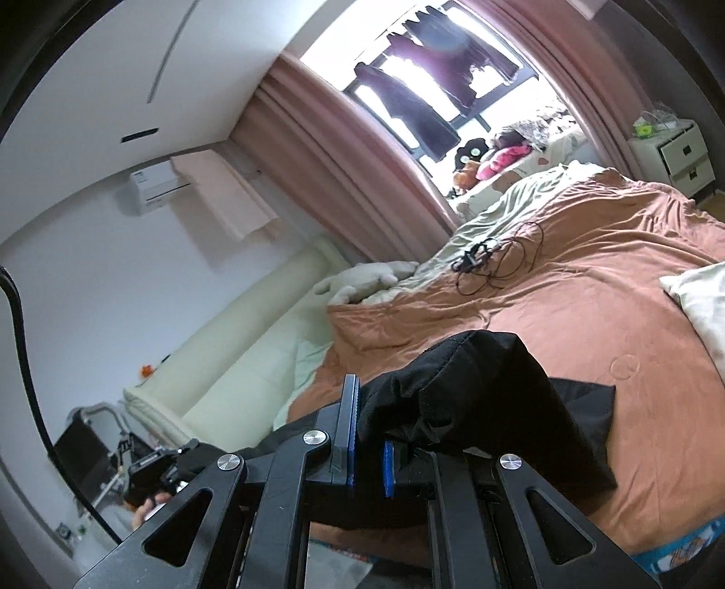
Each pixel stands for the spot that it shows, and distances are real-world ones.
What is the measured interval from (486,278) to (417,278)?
2.056ft

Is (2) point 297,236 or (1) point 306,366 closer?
(1) point 306,366

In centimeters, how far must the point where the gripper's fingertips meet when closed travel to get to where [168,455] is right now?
43.0

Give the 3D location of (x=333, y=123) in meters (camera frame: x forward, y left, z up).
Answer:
(1.574, 0.217, 1.295)

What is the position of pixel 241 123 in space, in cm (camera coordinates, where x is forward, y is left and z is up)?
(176.9, 102.9, 158.7)

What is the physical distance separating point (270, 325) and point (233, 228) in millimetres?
667

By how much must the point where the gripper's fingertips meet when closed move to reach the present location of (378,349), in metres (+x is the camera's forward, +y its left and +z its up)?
(1.086, -0.057, -0.118)

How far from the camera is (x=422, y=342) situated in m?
1.014

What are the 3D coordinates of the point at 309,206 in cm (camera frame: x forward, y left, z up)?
(203.9, 43.2, 83.5)

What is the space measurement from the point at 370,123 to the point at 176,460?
6.372 ft

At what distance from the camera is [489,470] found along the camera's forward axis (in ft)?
0.218

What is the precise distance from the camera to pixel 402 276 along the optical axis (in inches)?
62.64

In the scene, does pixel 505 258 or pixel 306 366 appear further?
pixel 306 366

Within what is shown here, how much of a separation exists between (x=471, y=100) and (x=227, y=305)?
2.156 m

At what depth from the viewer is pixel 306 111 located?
1.572m

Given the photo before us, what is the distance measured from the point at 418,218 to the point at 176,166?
68.04 inches

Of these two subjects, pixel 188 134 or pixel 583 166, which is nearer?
pixel 583 166

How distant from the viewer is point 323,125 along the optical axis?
1.601 meters

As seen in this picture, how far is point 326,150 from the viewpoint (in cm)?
170.6

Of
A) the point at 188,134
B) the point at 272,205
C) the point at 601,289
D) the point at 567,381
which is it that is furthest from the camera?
the point at 272,205

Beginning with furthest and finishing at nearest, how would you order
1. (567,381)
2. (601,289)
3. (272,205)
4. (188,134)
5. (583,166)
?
(272,205) → (188,134) → (583,166) → (601,289) → (567,381)

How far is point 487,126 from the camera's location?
1914mm

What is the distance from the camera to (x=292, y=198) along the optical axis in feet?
6.813

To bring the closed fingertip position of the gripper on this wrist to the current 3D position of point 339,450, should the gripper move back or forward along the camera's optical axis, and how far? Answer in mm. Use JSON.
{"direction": "back", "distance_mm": 53}

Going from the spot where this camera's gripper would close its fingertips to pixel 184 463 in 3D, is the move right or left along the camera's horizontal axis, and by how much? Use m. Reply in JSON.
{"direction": "left", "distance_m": 0.293}

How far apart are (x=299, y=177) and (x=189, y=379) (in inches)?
63.38

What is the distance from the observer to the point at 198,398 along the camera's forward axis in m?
1.148
